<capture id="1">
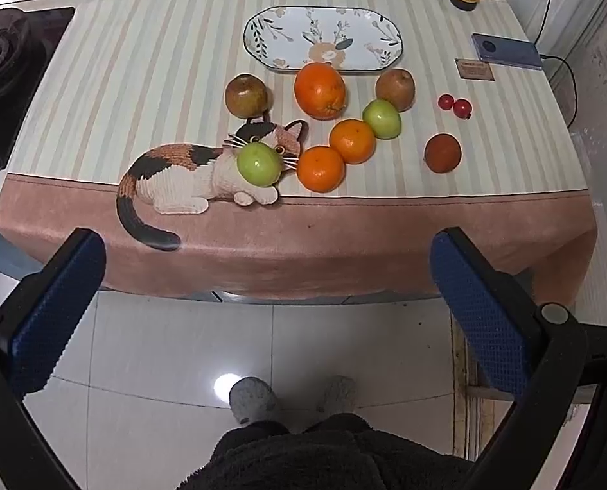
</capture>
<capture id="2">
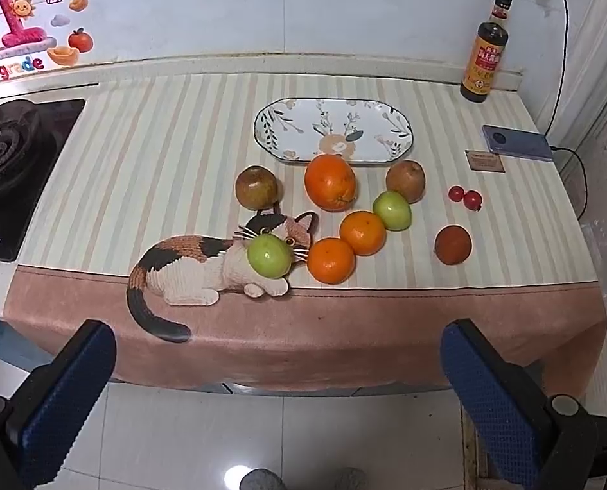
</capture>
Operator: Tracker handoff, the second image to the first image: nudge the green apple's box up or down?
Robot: up
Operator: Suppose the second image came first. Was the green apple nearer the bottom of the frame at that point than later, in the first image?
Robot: yes
